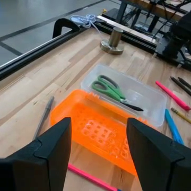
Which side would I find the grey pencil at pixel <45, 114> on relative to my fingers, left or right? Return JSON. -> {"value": "left"}
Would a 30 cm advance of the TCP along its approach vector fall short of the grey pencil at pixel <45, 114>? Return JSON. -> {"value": false}
